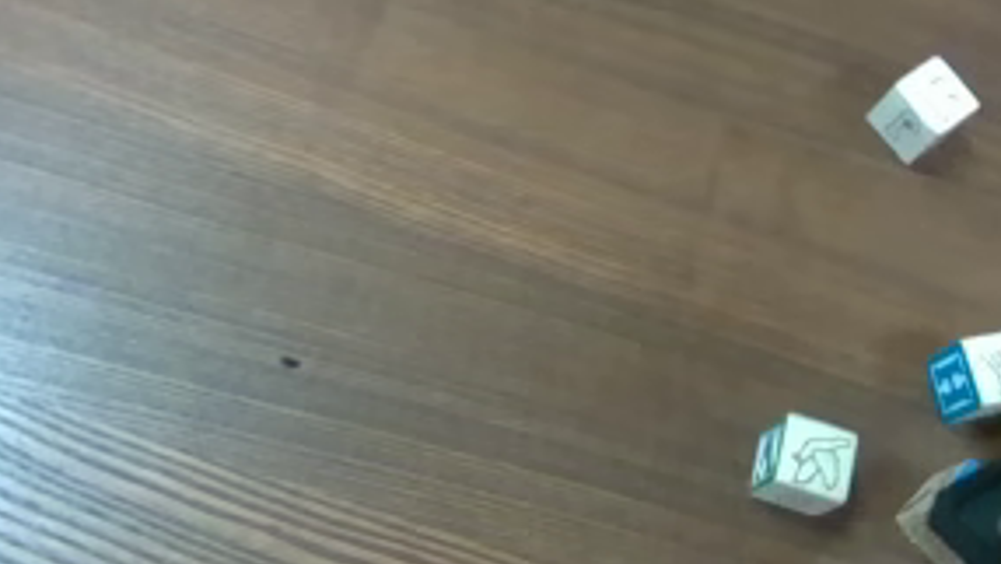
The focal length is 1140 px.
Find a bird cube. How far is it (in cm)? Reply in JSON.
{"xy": [803, 457], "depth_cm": 44.0}
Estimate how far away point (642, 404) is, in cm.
46.6
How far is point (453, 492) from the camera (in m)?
0.44
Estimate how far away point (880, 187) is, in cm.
51.5
